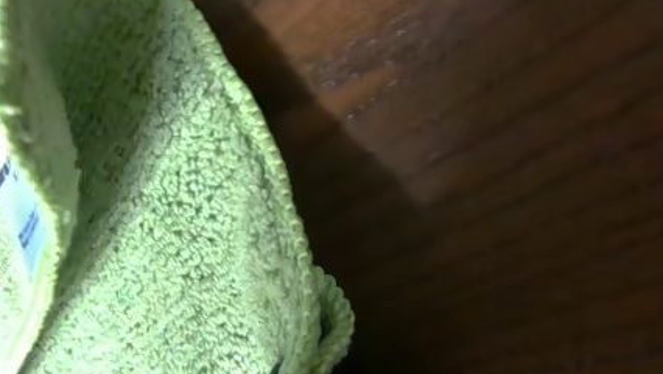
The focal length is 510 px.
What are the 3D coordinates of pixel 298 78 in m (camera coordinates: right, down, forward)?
(-0.006, -0.019, 0.091)

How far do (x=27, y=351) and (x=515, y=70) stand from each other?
0.156 m

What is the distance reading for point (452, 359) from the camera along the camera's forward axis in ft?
0.267

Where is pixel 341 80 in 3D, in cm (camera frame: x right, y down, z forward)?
(0.2, -1.8, 8.7)

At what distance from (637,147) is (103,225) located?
10.8 centimetres

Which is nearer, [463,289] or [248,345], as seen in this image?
[463,289]

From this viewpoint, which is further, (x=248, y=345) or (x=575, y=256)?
(x=248, y=345)

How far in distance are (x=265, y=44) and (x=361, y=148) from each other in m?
0.028

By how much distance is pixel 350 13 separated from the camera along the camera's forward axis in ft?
0.276

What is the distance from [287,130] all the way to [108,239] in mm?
56

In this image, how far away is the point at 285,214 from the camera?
0.085 metres

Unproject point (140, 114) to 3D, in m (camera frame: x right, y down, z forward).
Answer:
(-0.040, -0.015, 0.106)

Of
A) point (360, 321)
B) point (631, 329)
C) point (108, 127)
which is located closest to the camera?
point (631, 329)

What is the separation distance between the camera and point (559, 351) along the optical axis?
72 mm

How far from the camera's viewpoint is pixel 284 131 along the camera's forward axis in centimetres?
9.4

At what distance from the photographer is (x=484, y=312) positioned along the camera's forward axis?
0.078 metres

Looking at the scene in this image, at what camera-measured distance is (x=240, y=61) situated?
0.322 ft

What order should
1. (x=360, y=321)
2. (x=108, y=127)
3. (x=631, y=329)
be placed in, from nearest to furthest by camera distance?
(x=631, y=329) < (x=360, y=321) < (x=108, y=127)

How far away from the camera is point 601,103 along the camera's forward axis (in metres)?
0.066

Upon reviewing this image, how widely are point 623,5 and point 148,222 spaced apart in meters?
0.094

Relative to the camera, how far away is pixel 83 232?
123 mm

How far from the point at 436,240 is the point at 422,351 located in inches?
0.76
